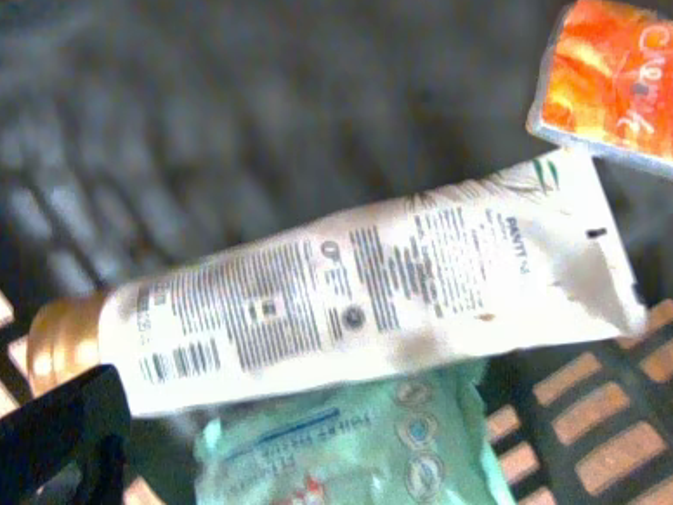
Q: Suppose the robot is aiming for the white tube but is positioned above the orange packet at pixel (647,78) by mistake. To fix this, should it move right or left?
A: Left.
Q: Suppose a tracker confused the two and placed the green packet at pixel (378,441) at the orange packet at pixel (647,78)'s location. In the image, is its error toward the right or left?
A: Right.
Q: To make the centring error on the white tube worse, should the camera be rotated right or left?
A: Left.
